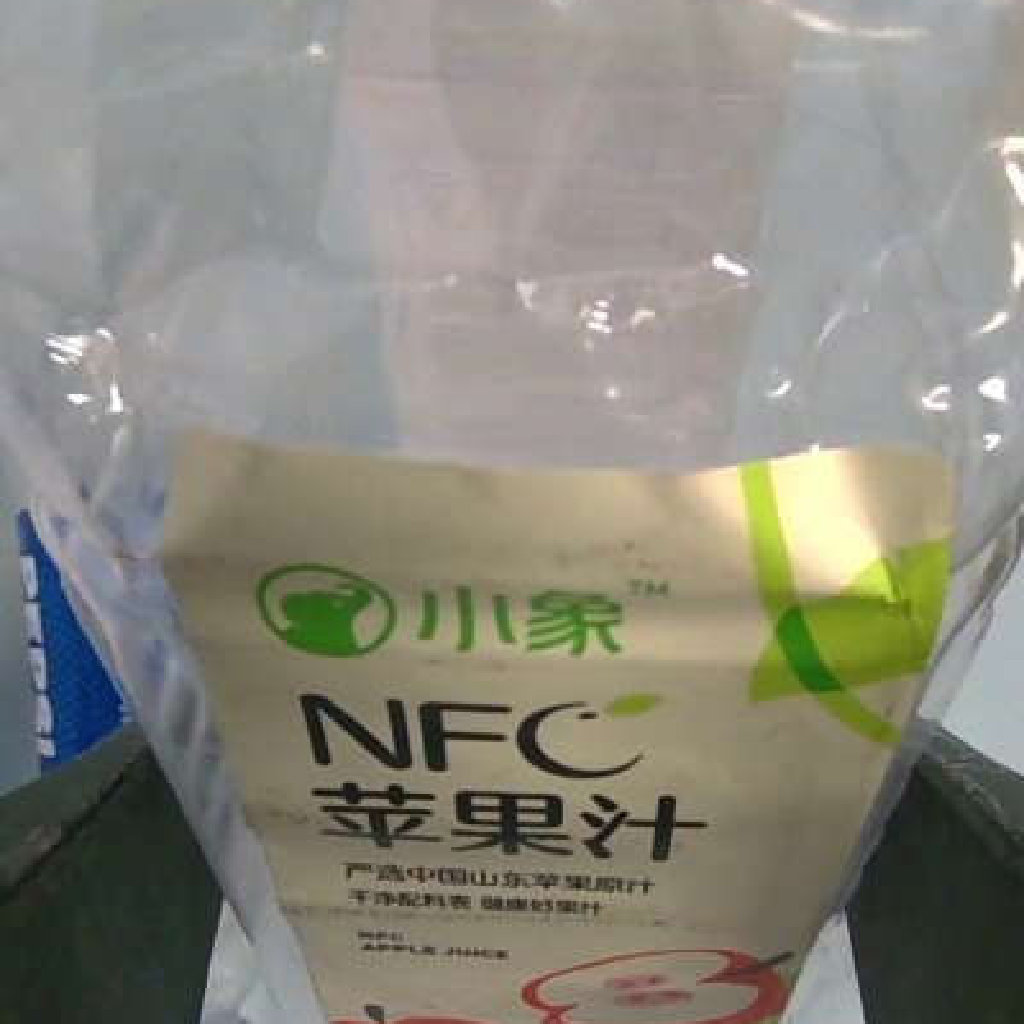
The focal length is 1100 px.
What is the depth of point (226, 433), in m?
0.071
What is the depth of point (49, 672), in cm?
28.7
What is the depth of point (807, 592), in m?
0.074
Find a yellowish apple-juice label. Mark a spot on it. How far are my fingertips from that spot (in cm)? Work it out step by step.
Where the fingertips would meet: pixel (542, 691), depth ≈ 14.9 cm
Yellowish apple-juice label: pixel (564, 674), depth ≈ 8.1 cm
Forward = object depth - fingertip depth = 8.1 - 14.9 = -6.8 cm
Right of the fingertips ≈ 0.3 cm
Down from the fingertips ≈ -0.9 cm
Straight-line distance = √(forward² + right² + down²) = √((-6.8)² + 0.3² + (-0.9)²) = 6.9 cm
